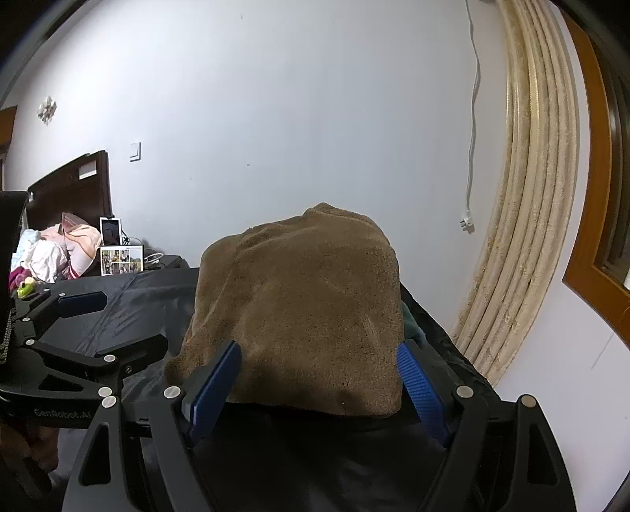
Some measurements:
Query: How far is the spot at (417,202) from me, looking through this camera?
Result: In camera coordinates, the spot at (417,202) has a depth of 93 centimetres.
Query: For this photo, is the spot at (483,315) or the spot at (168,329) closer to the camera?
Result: Between the spot at (483,315) and the spot at (168,329), the one more in the foreground is the spot at (168,329).
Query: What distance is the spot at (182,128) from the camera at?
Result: The distance between the lens and the spot at (182,128) is 81 centimetres.
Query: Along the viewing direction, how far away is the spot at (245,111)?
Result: The range from the camera to the spot at (245,111) is 79 centimetres.
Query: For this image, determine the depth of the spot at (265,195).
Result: The distance from the camera to the spot at (265,195) is 95 centimetres.
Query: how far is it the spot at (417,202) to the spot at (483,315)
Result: The vector from the spot at (417,202) to the spot at (483,315) has a length of 70 centimetres.
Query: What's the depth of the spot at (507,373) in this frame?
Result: Looking through the camera, the spot at (507,373) is about 89 centimetres away.
